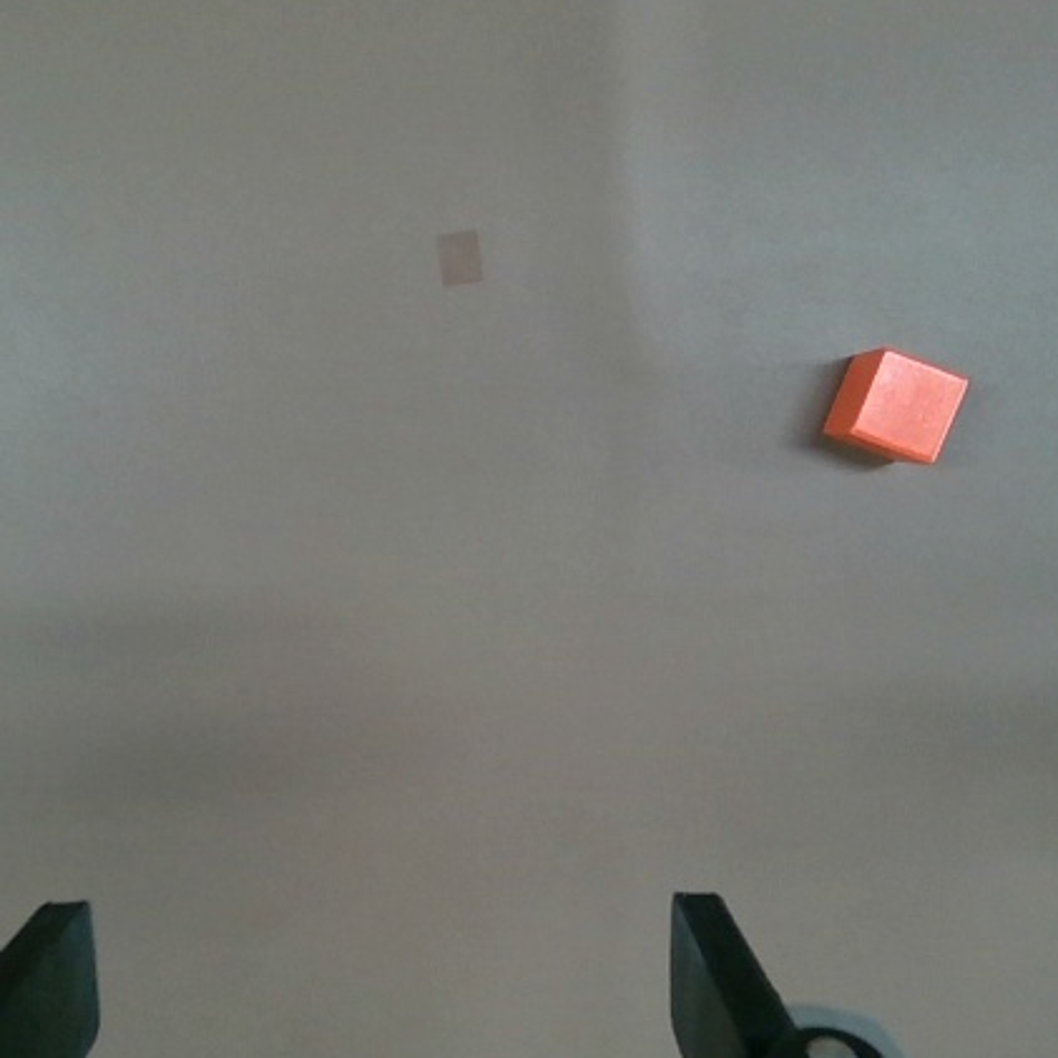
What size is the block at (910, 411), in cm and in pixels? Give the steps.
Actual size: about 6.0 cm
Opposite edges: (842, 385), (949, 427)
Apparent size = sqrt((949 - 842)^2 + (427 - 385)^2) = 115 px
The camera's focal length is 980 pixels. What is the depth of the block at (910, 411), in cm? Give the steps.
Depth = focal length * actual size / apparent size = 980 * 6.0 / 115 = 51.1 cm
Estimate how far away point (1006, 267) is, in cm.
55.3
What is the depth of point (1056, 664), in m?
0.580
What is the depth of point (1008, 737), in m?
0.587
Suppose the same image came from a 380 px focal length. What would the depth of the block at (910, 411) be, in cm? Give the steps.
Depth = focal length * actual size / apparent size = 380 * 6.0 / 115 = 19.8 cm
